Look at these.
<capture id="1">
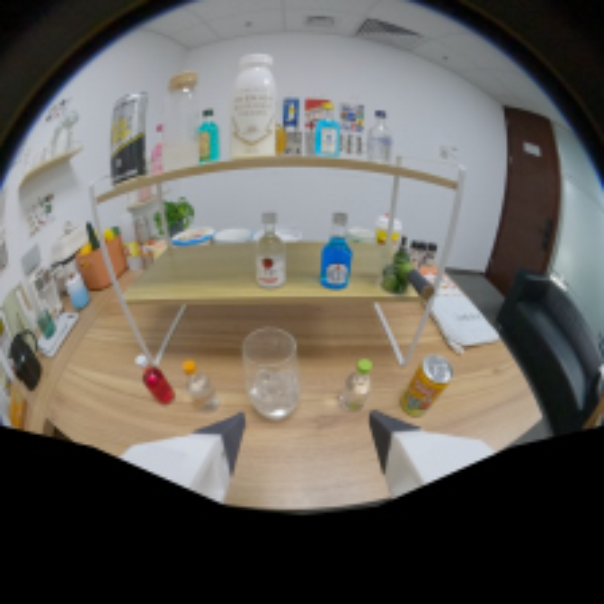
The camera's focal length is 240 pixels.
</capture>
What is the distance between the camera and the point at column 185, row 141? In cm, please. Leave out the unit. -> 19.4
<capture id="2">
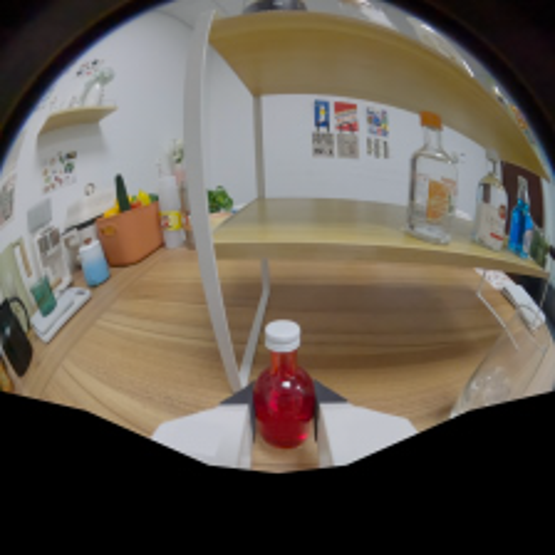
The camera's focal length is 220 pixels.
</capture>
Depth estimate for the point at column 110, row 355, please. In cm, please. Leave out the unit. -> 22.4
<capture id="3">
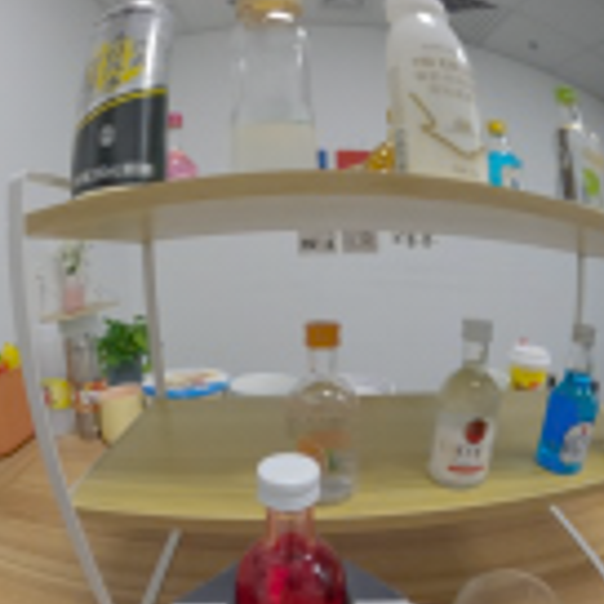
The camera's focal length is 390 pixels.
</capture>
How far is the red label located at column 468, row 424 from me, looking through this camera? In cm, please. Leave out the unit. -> 19.1
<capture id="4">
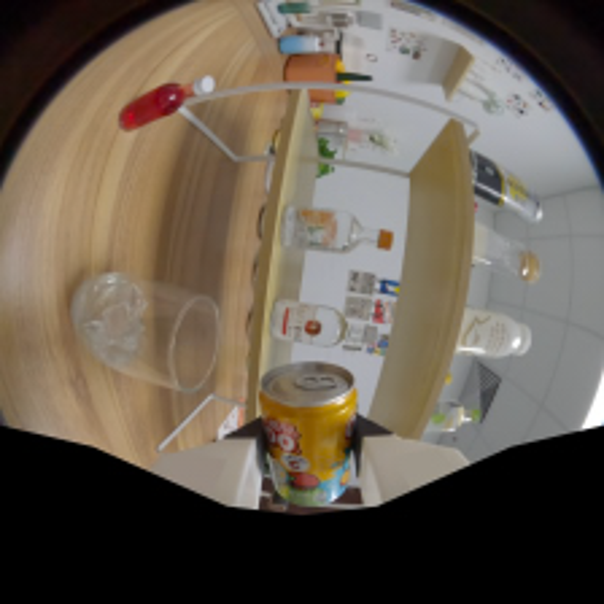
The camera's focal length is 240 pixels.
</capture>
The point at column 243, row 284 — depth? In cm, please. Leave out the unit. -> 55.6
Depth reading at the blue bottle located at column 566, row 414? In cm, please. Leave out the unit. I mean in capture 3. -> 19.8
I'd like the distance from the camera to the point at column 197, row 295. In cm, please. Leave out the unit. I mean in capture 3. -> 198.3
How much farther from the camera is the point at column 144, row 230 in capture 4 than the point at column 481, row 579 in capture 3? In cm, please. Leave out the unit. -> 6.7
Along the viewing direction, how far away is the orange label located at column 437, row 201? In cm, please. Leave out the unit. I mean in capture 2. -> 10.3
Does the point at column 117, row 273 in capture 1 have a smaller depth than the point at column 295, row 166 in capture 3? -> nope
